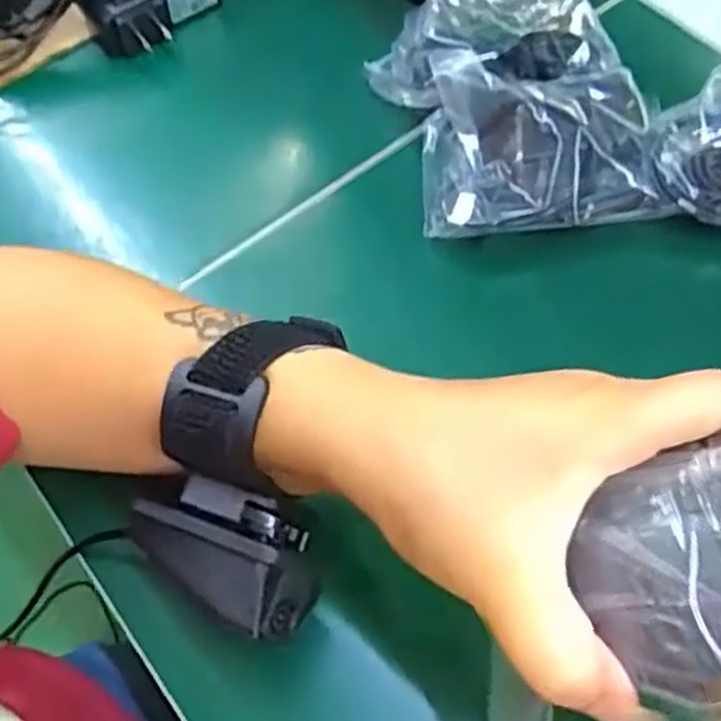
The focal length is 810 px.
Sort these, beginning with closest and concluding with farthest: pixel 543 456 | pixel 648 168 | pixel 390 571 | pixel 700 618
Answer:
1. pixel 700 618
2. pixel 543 456
3. pixel 390 571
4. pixel 648 168

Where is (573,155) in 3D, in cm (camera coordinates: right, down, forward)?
(9.2, -8.9, 35.4)

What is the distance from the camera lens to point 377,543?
32.4cm

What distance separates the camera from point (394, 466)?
0.217 m

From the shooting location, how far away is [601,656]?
0.651 ft

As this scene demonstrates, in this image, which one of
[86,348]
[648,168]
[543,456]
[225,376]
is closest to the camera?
[543,456]

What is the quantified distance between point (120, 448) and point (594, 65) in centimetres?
27.9

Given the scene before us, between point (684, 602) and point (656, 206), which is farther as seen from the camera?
point (656, 206)

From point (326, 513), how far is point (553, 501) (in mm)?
133

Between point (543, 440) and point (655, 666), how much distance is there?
59 millimetres

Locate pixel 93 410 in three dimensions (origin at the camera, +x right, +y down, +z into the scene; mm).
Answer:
(-94, 18, 284)

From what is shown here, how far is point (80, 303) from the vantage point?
27.7cm

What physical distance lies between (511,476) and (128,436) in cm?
13.5

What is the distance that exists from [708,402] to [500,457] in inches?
2.12

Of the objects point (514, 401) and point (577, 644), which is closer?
point (577, 644)

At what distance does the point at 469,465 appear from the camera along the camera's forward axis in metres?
0.214

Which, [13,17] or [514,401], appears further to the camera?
[13,17]

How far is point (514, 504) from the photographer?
20.8 cm

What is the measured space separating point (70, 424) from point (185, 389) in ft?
0.234

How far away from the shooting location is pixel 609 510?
213mm

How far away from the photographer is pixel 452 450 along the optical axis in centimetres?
21.7

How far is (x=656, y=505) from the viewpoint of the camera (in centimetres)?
20.5

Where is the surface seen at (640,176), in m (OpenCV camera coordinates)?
(0.121, -0.080, 0.355)
